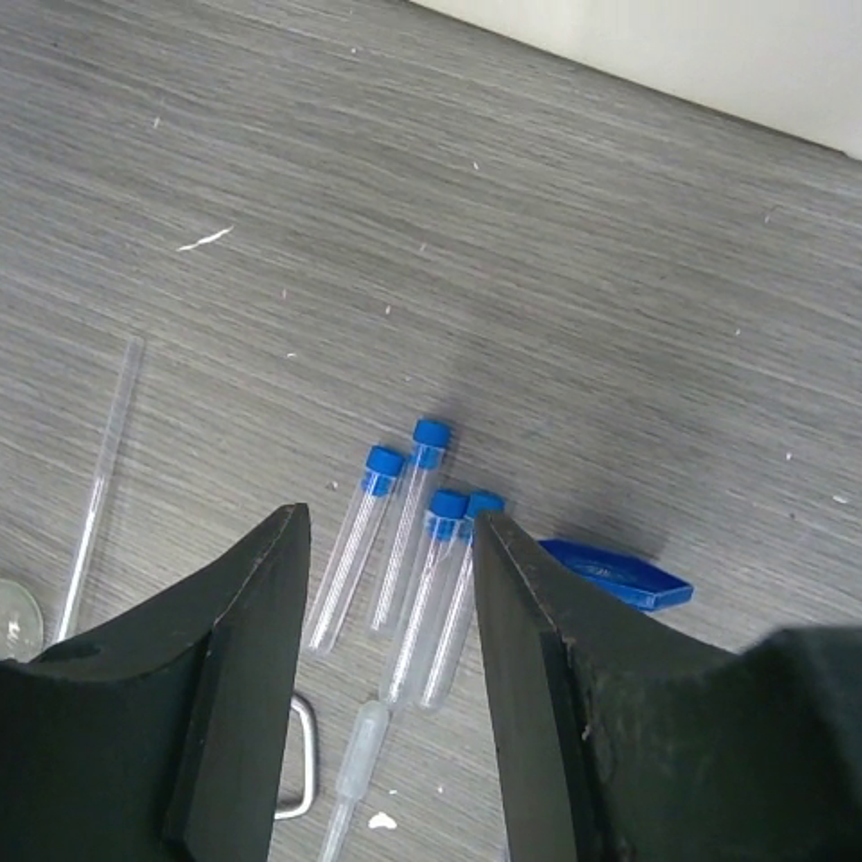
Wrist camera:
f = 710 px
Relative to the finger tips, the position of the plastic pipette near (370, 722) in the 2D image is lower.
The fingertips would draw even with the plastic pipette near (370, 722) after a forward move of 0.3 inches.
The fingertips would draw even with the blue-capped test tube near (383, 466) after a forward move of 3.1 inches.
